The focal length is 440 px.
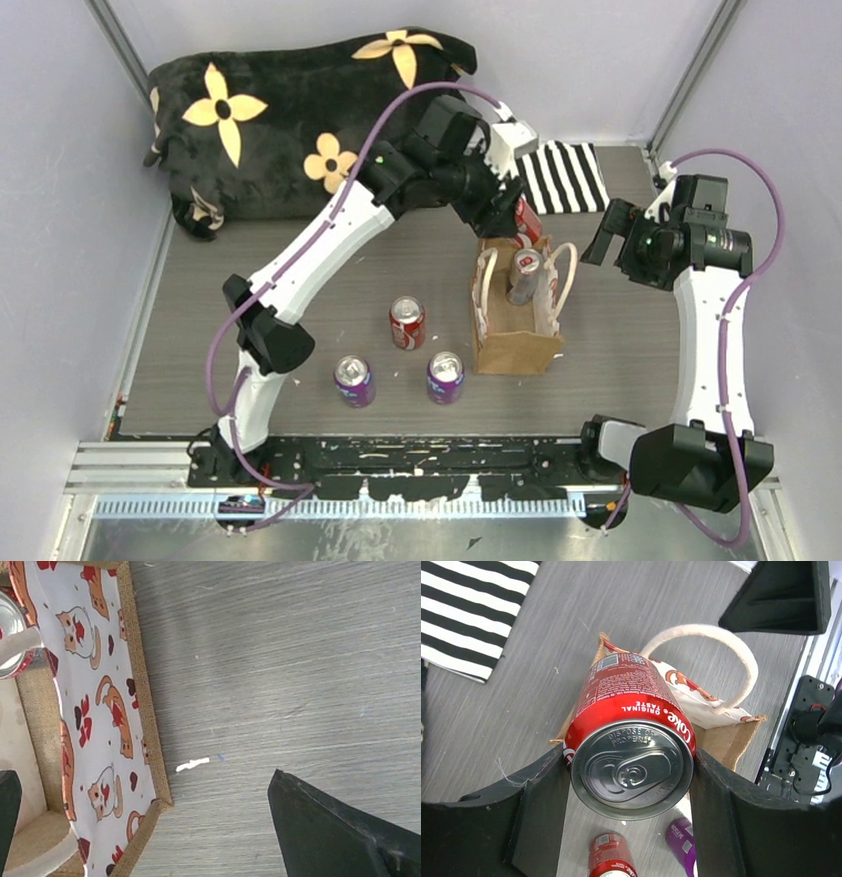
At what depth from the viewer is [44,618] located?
0.22 m

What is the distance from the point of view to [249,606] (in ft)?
1.10

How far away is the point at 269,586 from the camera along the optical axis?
1.081 ft

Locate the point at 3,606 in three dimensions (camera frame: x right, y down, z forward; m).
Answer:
(-0.113, -0.062, 0.227)

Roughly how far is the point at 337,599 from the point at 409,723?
105mm

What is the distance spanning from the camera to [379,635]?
1.071ft

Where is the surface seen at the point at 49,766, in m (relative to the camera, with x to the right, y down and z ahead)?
(-0.154, 0.045, 0.398)

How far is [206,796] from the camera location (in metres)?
0.38

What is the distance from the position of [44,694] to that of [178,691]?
127 mm

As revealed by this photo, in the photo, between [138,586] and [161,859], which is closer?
[138,586]

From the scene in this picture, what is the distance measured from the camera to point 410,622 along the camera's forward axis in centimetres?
32.1

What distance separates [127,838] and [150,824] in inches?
1.71

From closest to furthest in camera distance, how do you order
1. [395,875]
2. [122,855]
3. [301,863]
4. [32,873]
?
[395,875], [301,863], [32,873], [122,855]

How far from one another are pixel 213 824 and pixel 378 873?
312mm

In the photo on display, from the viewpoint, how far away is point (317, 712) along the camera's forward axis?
348 mm

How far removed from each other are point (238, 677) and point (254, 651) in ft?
0.08

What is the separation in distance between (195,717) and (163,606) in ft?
0.31

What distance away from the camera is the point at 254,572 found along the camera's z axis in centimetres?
32.9

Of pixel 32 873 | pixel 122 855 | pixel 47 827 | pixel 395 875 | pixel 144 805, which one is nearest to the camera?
pixel 395 875

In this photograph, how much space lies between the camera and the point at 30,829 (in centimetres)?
35.1

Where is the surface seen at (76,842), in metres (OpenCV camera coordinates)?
(-0.072, 0.066, 0.225)

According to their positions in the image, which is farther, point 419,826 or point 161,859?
point 161,859

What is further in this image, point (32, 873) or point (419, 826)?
point (419, 826)
